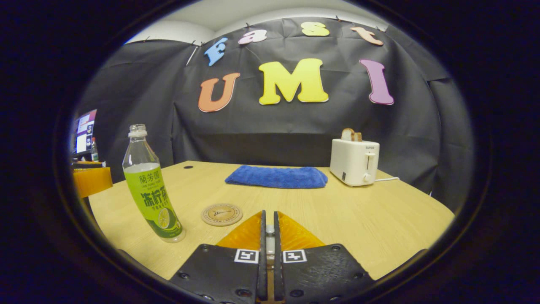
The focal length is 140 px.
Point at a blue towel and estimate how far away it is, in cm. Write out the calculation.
Pixel: (304, 177)
Endpoints: (229, 175), (327, 178)
Apparent size = √((327 − 229)² + (178 − 175)²) = 98 px
Actual size ≈ 36.8 cm
Depth = focal length × actual size / apparent size = 140 × 36.8 / 98 = 52.6 cm
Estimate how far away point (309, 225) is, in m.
0.237
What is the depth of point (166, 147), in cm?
89.5
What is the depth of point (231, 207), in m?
0.301
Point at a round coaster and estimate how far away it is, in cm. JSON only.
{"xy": [222, 214], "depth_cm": 26.7}
